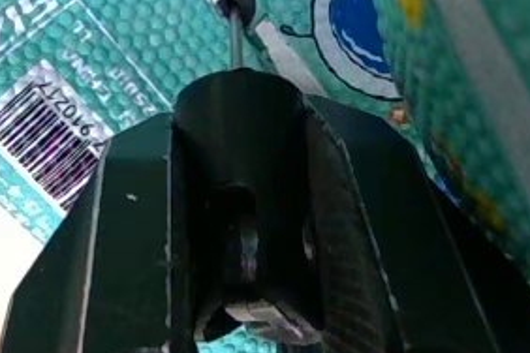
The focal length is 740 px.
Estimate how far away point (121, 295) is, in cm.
6.4
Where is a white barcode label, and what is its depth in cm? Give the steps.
Position in the image: (42, 126)
Edge pixels: (17, 168), (85, 105)
Apparent size = sqrt((85 - 17)^2 + (168 - 105)^2) = 93 px
Real size: about 1.6 cm
Depth = focal length * real size / apparent size = 740 * 1.6 / 93 = 12.7 cm
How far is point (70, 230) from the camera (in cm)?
7.3
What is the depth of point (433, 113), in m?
0.073
